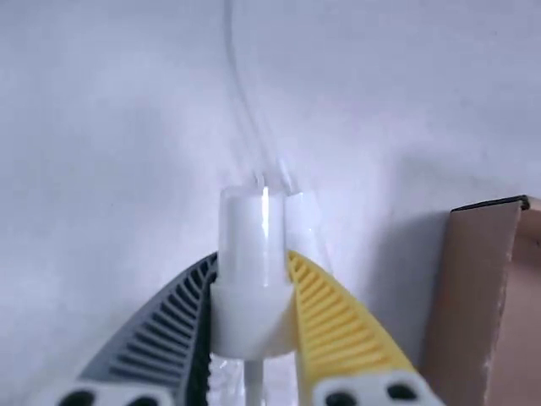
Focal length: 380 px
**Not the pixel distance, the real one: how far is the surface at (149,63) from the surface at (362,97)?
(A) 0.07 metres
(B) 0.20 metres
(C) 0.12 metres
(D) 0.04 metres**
(C) 0.12 metres

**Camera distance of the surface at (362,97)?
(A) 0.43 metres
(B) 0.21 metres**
(B) 0.21 metres

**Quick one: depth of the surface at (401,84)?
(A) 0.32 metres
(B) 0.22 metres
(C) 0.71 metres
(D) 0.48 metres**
(B) 0.22 metres

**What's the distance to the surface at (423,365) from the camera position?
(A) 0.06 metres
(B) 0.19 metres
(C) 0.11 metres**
(B) 0.19 metres

